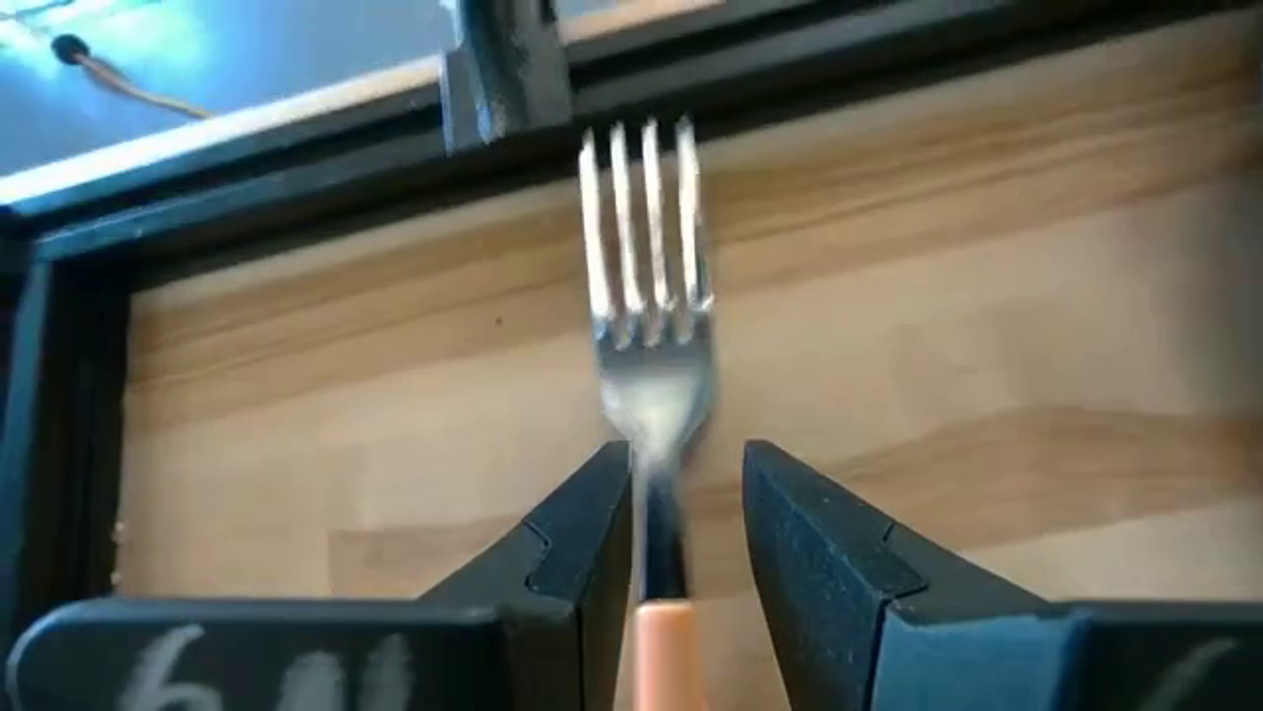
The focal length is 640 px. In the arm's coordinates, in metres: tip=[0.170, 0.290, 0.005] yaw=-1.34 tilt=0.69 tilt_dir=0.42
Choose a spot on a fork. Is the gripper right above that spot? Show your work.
Fork: pixel (648, 315)
Going straight down, the gripper lands at: (701, 485)
Offset right in the image ≈ -0.009 m
Offset up in the image ≈ 0.035 m
Image right, in the arm's axes = (cos(yaw), sin(yaw)) = (cos(-1.34), sin(-1.34)) = (0.229, -0.973)
Image up, in the arm's axes = (-sin(yaw), cos(yaw)) = (0.973, 0.229)
Move = offset right × image right + offset up × image up = -0.009 × (0.229, -0.973) + 0.035 × (0.973, 0.229) = (0.032, 0.017) m
Goal = tip + move = (0.170, 0.290) + (0.032, 0.017) = (0.202, 0.307) m
Length of the move = √(0.032² + 0.017²) = 0.036 m
Lined up (within 0.02 m)? 0.036 ≥ 0.02, so no
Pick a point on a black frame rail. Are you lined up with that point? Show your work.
Black frame rail: pixel (295, 178)
Going straight down, the gripper lands at: (701, 485)
Offset right in the image ≈ -0.086 m
Offset up in the image ≈ 0.067 m
Image right, in the arm's axes = (cos(yaw), sin(yaw)) = (cos(-1.34), sin(-1.34)) = (0.229, -0.973)
Image up, in the arm's axes = (-sin(yaw), cos(yaw)) = (0.973, 0.229)
Move = offset right × image right + offset up × image up = -0.086 × (0.229, -0.973) + 0.067 × (0.973, 0.229) = (0.045, 0.099) m
Goal = tip + move = (0.170, 0.290) + (0.045, 0.099) = (0.215, 0.389) m
Length of the move = √(0.045² + 0.099²) = 0.109 m
Lined up (within 0.02 m)? 0.109 ≥ 0.02, so no
